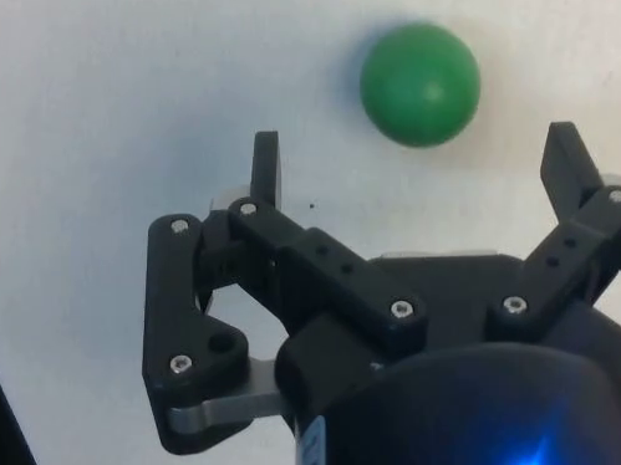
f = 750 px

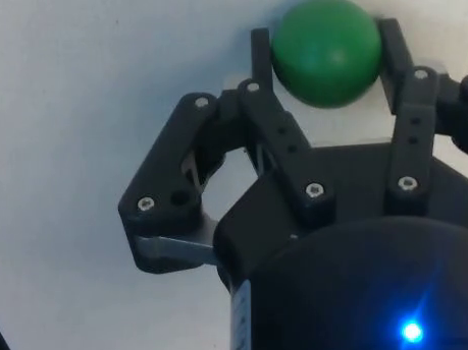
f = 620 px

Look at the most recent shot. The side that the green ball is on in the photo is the right.
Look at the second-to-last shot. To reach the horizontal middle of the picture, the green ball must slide left.
